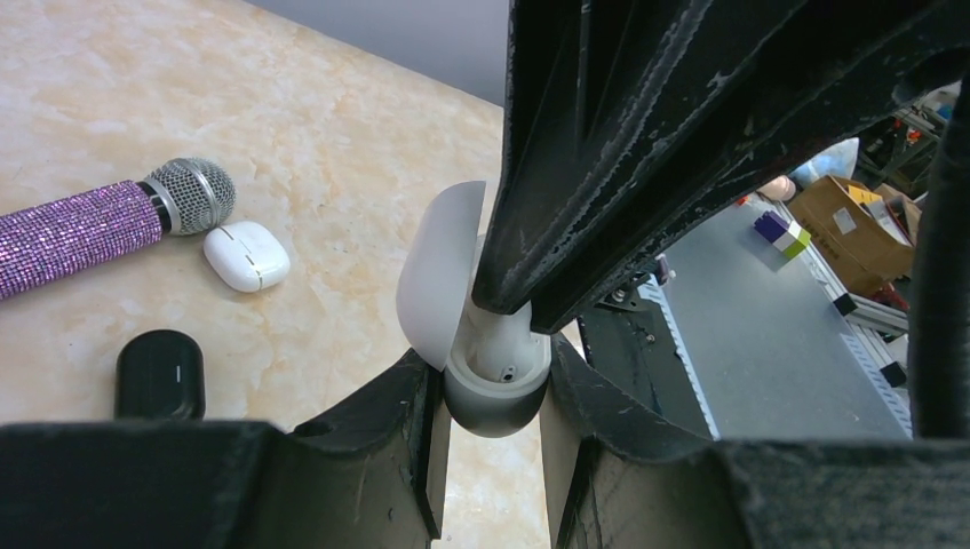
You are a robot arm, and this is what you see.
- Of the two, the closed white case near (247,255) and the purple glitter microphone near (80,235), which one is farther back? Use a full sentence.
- Seen from the camera, of the closed white case near (247,255) and the purple glitter microphone near (80,235) the further one is the closed white case.
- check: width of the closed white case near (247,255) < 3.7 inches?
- Yes.
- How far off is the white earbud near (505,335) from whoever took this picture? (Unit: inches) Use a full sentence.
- The camera is separated from the white earbud near (505,335) by 4.2 inches.
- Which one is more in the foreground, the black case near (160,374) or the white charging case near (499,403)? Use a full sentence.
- Checking the black case near (160,374) against the white charging case near (499,403), the one with less depth is the white charging case.
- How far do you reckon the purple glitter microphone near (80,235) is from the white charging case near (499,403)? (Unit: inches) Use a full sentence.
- The actual distance between the purple glitter microphone near (80,235) and the white charging case near (499,403) is close to 11.4 inches.
